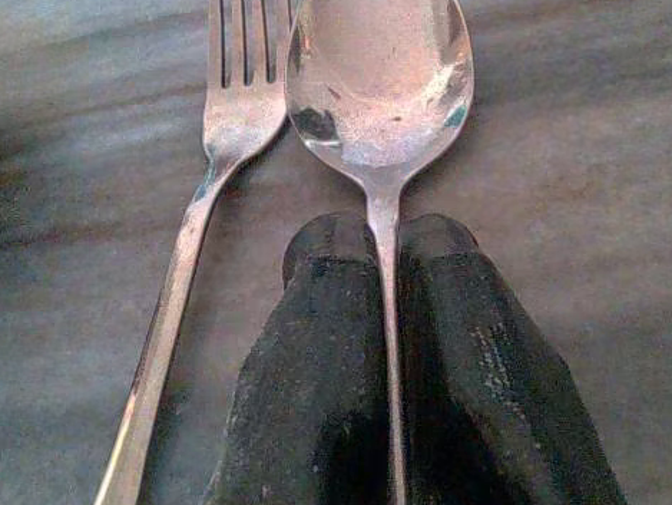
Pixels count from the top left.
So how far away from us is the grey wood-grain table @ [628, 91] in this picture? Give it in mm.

105

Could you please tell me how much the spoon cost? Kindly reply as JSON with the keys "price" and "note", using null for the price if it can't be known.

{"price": null, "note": "I'm afraid the photo doesn't show what the spoon cost, so I can't tell."}

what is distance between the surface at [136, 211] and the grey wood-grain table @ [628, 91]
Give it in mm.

97

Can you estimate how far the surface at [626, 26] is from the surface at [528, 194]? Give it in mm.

48

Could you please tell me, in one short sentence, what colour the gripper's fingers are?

The gripper's fingers are black.

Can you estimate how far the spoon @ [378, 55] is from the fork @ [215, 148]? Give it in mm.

40

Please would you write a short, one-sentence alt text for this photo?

A metal fork and spoon lie side by side on a streaked grey surface, with a gripper's two fingers around the spoon's handle.

